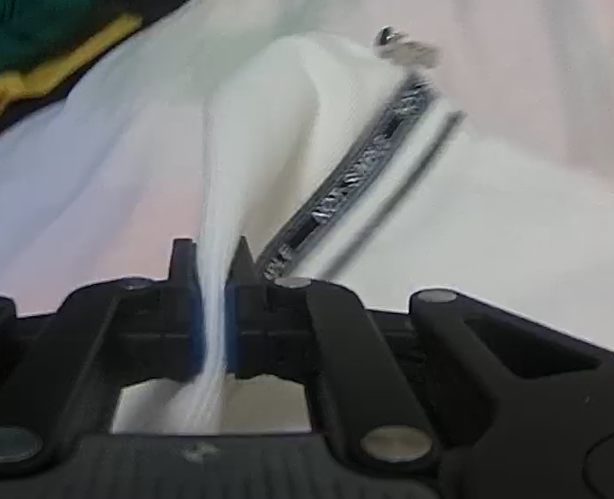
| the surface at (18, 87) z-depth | 30.4 in |
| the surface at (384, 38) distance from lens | 13.1 in |
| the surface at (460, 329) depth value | 3.4 in |
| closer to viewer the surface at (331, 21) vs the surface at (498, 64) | the surface at (498, 64) |
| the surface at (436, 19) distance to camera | 13.3 in |
